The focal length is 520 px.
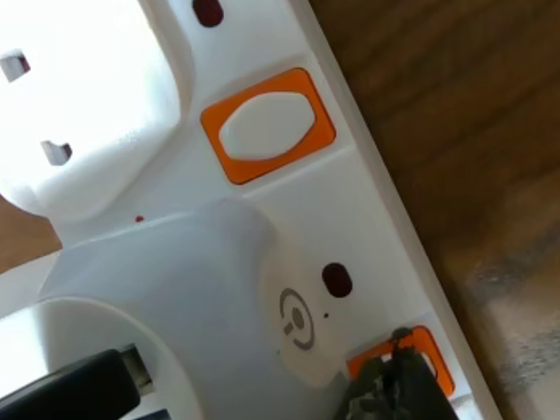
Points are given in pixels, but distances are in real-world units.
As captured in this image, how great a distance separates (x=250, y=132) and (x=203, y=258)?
0.106ft

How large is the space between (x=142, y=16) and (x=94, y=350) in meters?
0.057

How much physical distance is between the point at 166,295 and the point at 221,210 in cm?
1.6

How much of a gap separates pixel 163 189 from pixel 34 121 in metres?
0.029

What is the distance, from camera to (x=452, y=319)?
11.1 centimetres

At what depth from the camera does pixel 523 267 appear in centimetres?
10.8

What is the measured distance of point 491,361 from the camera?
0.374 ft

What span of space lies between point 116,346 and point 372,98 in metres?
0.072

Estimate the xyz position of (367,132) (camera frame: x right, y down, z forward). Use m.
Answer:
(0.019, -0.017, 0.111)

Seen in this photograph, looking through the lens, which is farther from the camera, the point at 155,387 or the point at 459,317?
the point at 459,317

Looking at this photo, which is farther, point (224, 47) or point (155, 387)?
point (224, 47)

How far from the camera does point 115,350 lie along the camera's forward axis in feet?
0.230

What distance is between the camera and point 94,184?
10.9 cm

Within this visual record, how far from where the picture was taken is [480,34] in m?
0.103

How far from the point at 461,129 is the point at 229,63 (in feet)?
0.163

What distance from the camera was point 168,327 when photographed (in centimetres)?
7.1

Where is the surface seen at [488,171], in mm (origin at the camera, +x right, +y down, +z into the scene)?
(45, -8, 107)

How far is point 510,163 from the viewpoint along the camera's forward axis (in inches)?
4.14

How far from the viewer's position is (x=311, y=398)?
0.247ft

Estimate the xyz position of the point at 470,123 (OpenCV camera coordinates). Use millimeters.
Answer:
(41, -19, 107)

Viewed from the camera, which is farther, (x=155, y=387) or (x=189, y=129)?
(x=189, y=129)
